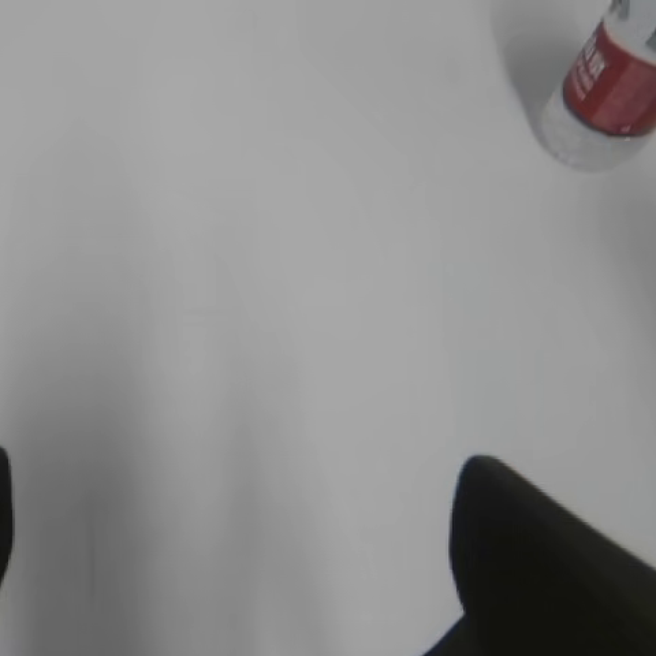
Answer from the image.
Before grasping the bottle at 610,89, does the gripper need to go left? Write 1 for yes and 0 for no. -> 0
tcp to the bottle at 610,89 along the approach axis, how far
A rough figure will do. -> Roughly 11 inches.
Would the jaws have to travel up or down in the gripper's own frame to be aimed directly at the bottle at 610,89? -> Up.
